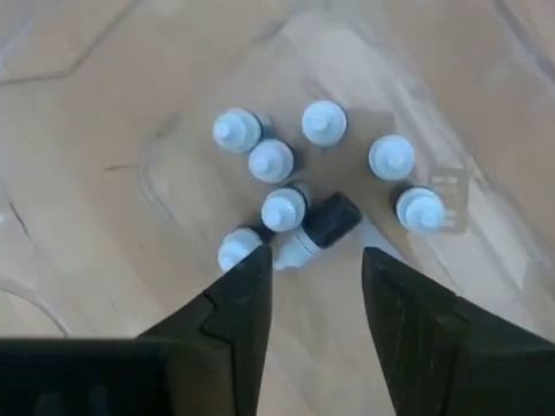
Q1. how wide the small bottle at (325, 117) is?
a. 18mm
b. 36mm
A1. a. 18mm

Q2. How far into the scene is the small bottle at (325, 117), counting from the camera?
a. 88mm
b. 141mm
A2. b. 141mm

